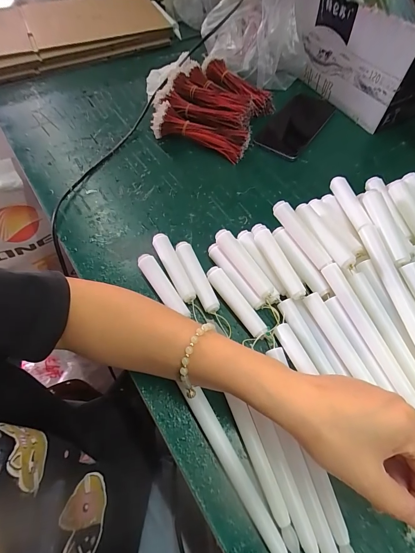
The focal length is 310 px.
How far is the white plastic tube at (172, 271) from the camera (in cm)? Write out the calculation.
Edges: (156, 234), (191, 302)
Physical size ≈ 8.6 cm
Apparent size = √((191 − 156)² + (302 − 234)²) = 76 px
Distance = focal length × physical size / apparent size = 310 × 8.6 / 76 = 35.1 cm
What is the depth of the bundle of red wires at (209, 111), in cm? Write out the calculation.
Edges: (147, 98), (271, 98)
Physical size ≈ 19.8 cm
Apparent size = 271 − 147 = 124 px
Distance = focal length × physical size / apparent size = 310 × 19.8 / 124 = 49.5 cm
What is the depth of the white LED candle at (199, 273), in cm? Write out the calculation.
Edges: (180, 242), (215, 313)
Physical size ≈ 8.7 cm
Apparent size = √((215 − 180)² + (313 − 242)²) = 79 px
Distance = focal length × physical size / apparent size = 310 × 8.7 / 79 = 34.1 cm
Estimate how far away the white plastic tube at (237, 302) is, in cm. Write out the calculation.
Edges: (210, 269), (262, 335)
Physical size ≈ 9.0 cm
Apparent size = √((262 − 210)² + (335 − 269)²) = 84 px
Distance = focal length × physical size / apparent size = 310 × 9.0 / 84 = 33.2 cm
